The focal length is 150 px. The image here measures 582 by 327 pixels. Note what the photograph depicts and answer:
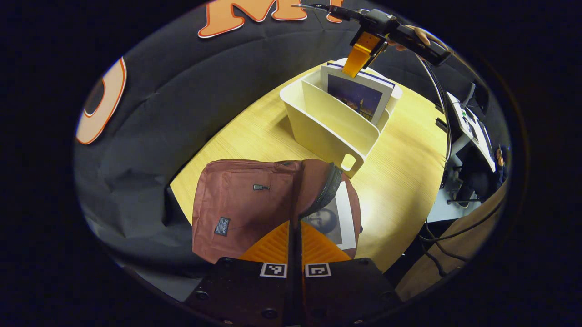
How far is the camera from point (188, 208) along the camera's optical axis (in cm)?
38.5

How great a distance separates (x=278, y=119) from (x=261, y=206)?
1.141 feet

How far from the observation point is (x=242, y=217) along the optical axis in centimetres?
27.1

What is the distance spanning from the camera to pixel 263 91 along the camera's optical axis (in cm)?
49.7

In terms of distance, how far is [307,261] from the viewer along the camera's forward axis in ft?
0.26

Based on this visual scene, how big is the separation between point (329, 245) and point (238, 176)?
261 mm

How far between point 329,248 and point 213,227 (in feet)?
0.87

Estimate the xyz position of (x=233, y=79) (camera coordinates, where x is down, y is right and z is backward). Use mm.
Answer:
(-301, -172, -340)

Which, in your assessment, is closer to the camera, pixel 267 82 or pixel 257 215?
pixel 257 215

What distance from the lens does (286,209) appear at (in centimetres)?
27.6

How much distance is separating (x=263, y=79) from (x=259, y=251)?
55.6 centimetres

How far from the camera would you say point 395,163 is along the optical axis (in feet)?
1.21

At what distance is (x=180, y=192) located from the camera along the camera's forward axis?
0.41m

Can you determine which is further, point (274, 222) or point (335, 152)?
point (335, 152)

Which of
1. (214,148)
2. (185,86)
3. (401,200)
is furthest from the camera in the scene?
(214,148)

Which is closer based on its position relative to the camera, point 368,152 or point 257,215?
point 257,215

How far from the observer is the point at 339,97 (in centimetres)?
31.5

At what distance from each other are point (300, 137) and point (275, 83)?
1.068ft

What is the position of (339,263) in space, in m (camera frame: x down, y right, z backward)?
(0.067, 0.030, -0.066)

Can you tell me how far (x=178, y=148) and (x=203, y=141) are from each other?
0.326 ft

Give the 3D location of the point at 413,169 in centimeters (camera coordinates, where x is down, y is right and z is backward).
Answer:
(0.8, 40.1, -34.7)

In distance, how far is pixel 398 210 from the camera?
0.31m

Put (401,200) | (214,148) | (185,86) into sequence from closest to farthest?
(185,86) → (401,200) → (214,148)
